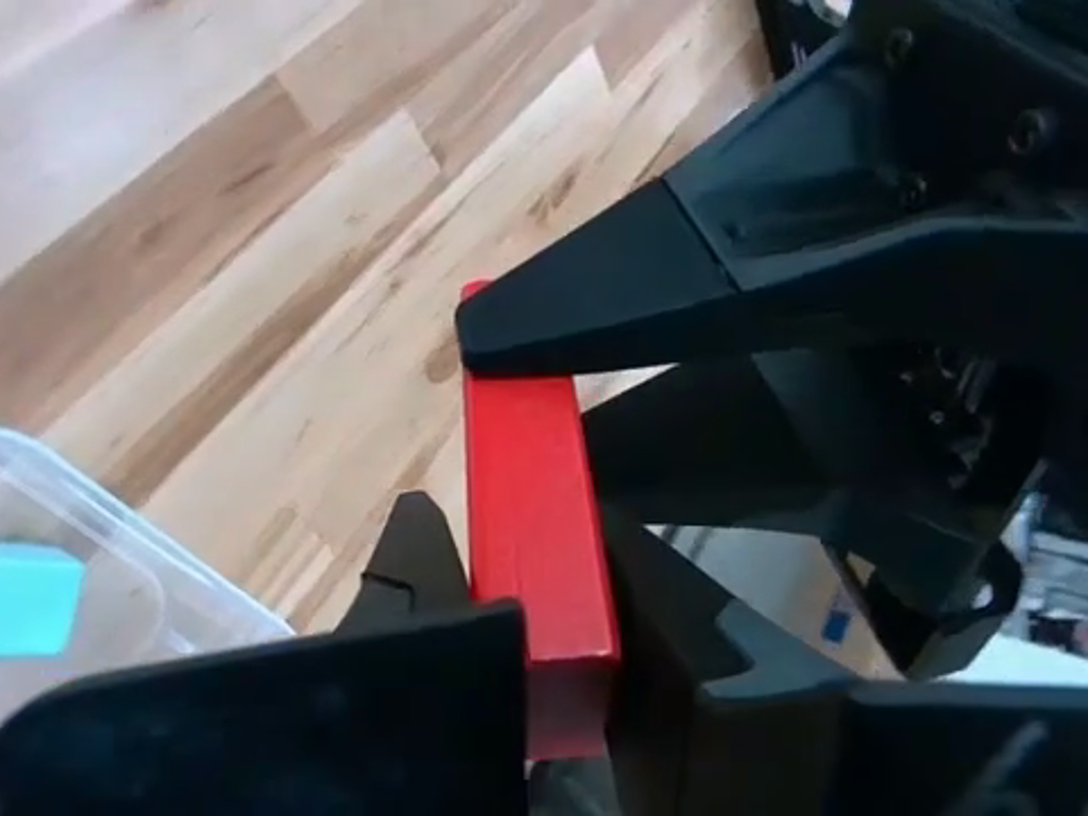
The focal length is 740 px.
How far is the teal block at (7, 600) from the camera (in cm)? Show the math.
Physical size ≈ 3.4 cm
Endpoints: (7, 542), (7, 656)
Size in pixels = 656 − 542 = 114 px
Depth = focal length × physical size ÷ size in pixels = 740 × 3.4 ÷ 114 = 22.1 cm
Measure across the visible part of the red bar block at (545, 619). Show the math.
Physical size ≈ 4.9 cm
Endpoints: (507, 380), (568, 756)
Size in pixels = √((568 − 507)² + (756 − 380)²) = 381 px
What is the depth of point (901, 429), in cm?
12.4
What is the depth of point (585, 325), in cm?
9.8
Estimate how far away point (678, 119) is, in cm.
49.7
